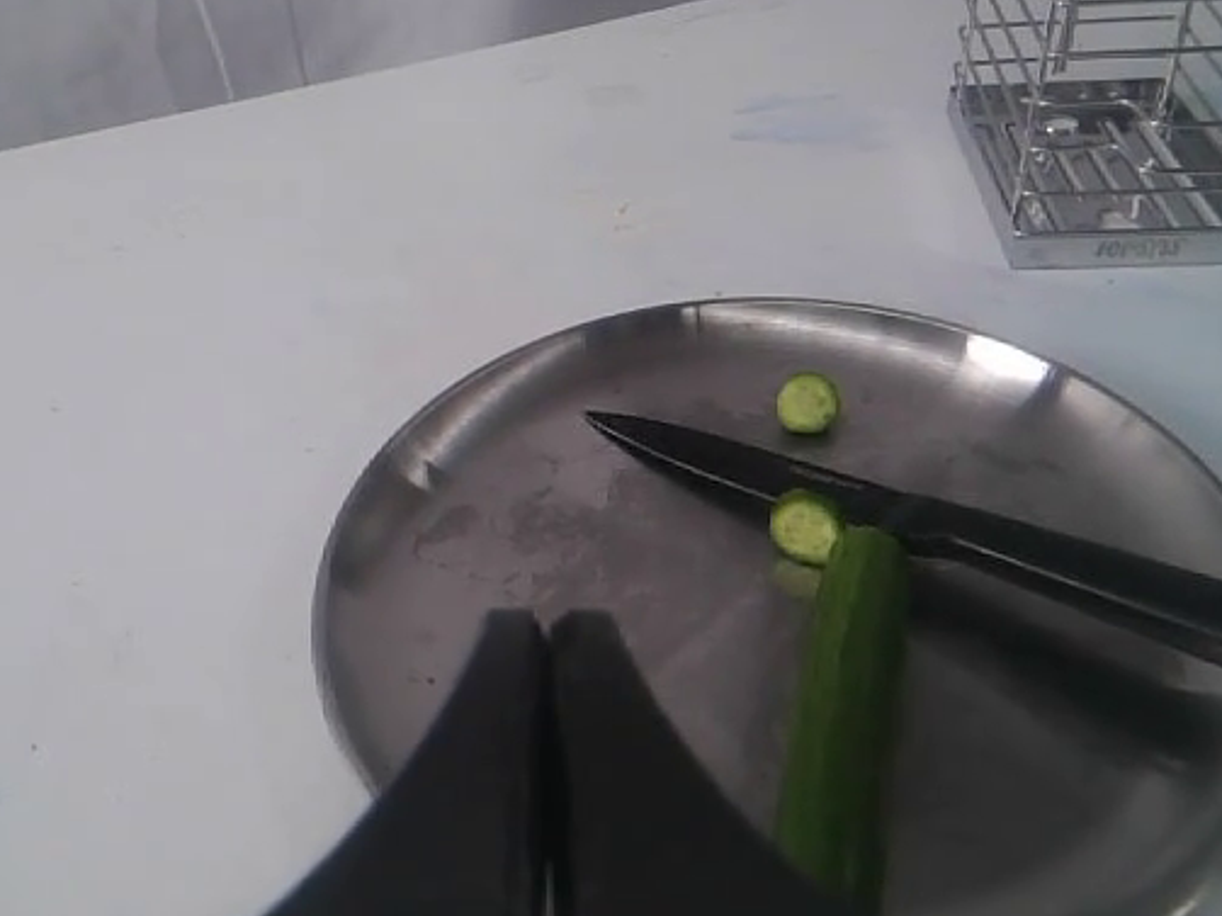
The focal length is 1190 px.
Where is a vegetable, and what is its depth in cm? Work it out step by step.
Location: (829, 832)
Edge pixels: (793, 713), (894, 723)
Apparent size = sqrt((894 - 793)**2 + (723 - 713)**2) = 101 px
Real size ~ 2.3 cm
Distance from the camera = focal length * real size / apparent size = 1190 * 2.3 / 101 = 27.1 cm
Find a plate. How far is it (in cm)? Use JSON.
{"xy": [1087, 771], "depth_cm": 28.0}
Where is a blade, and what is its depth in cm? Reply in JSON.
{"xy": [742, 475], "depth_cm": 36.8}
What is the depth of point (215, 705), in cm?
32.1
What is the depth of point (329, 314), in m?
0.489
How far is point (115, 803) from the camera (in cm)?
30.0
